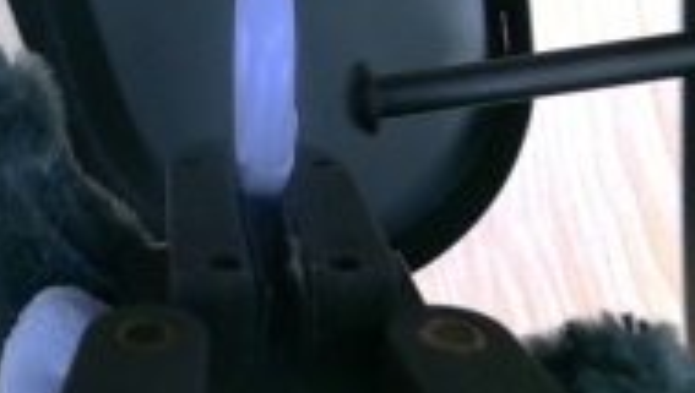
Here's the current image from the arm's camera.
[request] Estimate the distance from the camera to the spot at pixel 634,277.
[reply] 0.328 m
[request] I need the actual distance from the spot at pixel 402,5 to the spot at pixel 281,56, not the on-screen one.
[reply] 0.182 m
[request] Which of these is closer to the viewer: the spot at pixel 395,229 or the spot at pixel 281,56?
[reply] The spot at pixel 281,56
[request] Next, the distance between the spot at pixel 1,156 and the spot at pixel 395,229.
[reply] 0.207 m
